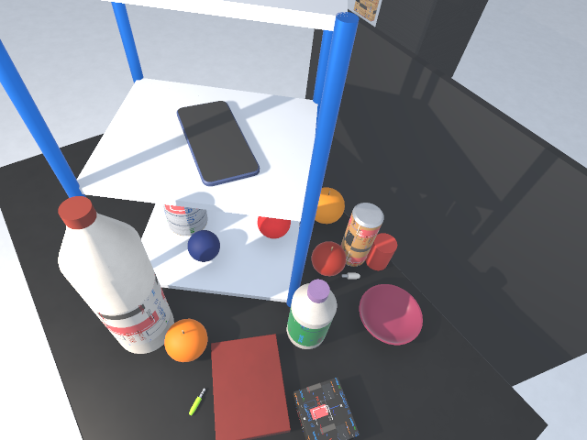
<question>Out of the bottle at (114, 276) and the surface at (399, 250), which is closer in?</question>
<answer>bottle at (114, 276)</answer>
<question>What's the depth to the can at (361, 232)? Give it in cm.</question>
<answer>62.8</answer>
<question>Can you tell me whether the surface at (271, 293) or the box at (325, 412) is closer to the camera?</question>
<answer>box at (325, 412)</answer>
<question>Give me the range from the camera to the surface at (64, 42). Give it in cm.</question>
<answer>233.5</answer>
